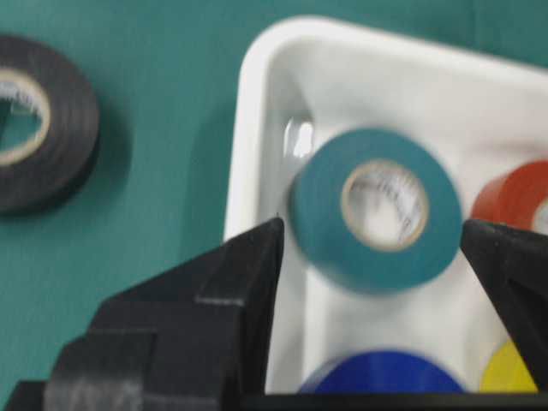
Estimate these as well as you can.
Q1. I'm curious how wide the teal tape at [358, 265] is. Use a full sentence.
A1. The teal tape at [358, 265] is roughly 7.1 cm across.

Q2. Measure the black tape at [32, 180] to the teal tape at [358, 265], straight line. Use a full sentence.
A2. A string stretched from the black tape at [32, 180] to the teal tape at [358, 265] would measure 12.8 cm.

